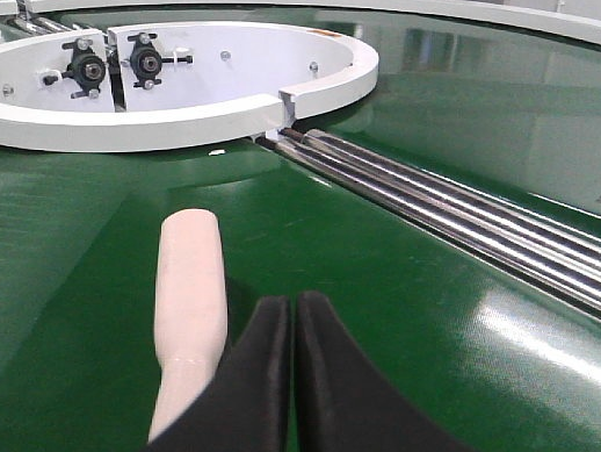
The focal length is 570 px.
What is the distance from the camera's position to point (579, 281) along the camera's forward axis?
431 millimetres

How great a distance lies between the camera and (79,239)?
484mm

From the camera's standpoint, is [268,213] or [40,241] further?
[268,213]

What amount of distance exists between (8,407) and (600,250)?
43.4 cm

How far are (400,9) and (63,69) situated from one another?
90.5cm

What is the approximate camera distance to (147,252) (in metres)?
0.474

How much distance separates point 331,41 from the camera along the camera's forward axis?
994mm

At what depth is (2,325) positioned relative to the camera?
0.388m

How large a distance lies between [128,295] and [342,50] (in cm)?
66.3

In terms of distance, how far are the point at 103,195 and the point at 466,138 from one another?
0.425 metres

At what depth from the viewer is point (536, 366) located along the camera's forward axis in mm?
357

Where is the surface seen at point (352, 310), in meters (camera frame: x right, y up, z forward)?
(0.036, -0.059, 0.405)

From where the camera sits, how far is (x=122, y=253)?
0.470 metres

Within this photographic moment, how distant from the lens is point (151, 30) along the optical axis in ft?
3.583

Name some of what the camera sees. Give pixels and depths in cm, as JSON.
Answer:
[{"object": "chrome rollers", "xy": [473, 224], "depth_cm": 50.8}, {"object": "broom", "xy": [189, 305], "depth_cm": 33.3}]

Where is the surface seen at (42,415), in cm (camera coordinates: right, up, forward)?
(-14.3, -10.5, 32.5)

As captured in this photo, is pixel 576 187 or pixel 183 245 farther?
pixel 576 187

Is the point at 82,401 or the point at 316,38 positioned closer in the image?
the point at 82,401
